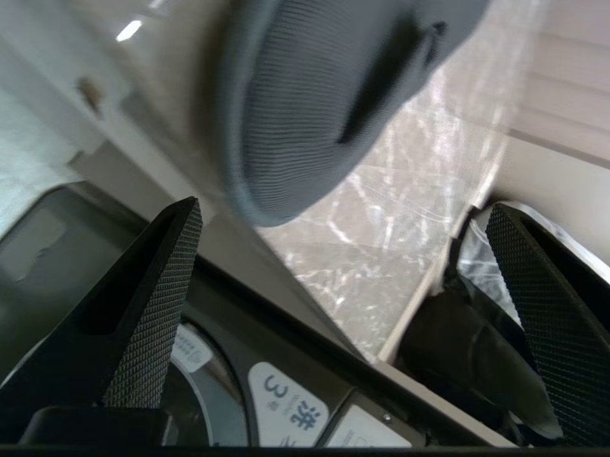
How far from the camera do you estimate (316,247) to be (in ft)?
0.98

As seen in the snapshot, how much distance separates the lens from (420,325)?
0.71 metres

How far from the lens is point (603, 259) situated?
82.6cm

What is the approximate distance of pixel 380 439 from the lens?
565 mm

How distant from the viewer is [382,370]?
2.002 feet

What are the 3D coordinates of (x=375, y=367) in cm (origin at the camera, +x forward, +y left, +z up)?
(61.2, -10.8, -21.0)

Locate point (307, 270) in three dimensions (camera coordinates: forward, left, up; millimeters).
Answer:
(296, -2, -30)

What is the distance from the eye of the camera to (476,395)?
25.23 inches

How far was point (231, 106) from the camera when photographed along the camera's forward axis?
133 millimetres

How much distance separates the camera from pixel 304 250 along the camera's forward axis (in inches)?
11.13

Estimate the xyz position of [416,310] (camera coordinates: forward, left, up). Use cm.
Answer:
(71.9, -19.9, -14.4)

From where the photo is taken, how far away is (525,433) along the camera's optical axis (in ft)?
2.07
